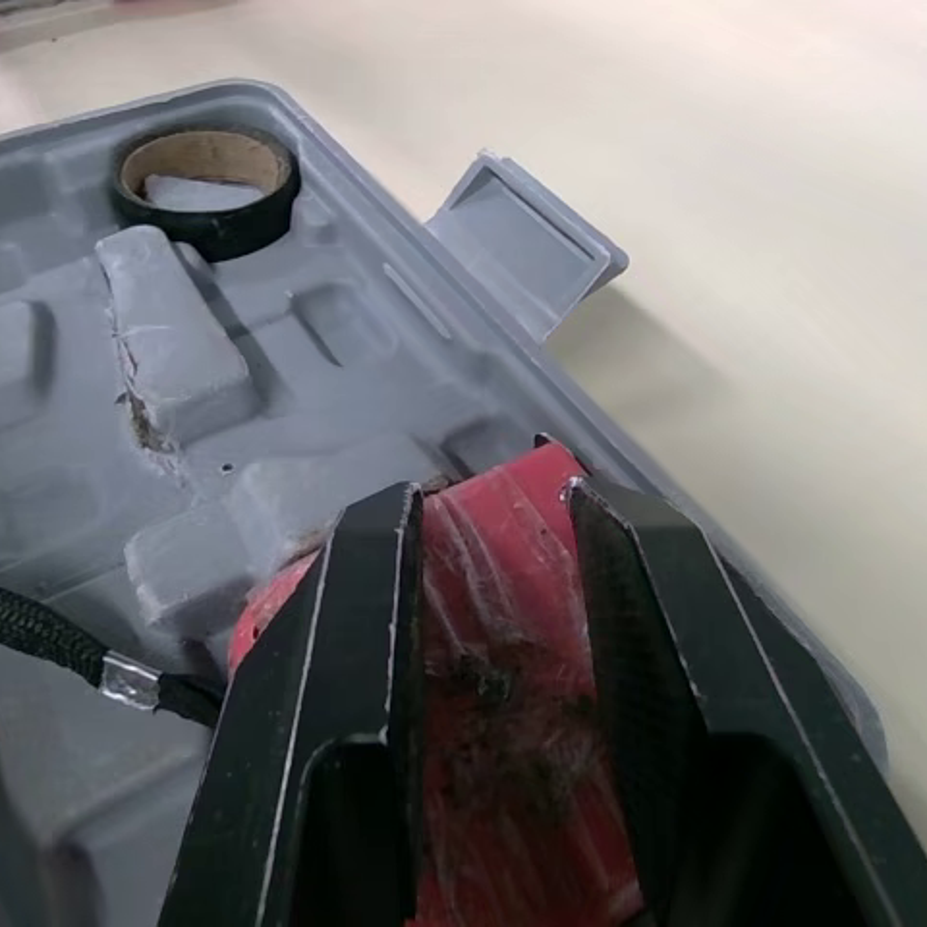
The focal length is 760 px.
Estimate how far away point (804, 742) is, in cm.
5.6
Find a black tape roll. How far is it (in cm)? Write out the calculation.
Pixel: (201, 153)
Endpoints: (114, 193), (296, 193)
Size in pixels = 296 - 114 = 182 px
Physical size ≈ 3.8 cm
Distance from the camera = focal length · physical size / size in pixels = 760 · 3.8 / 182 = 15.9 cm
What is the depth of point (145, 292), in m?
0.142
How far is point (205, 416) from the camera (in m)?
0.127
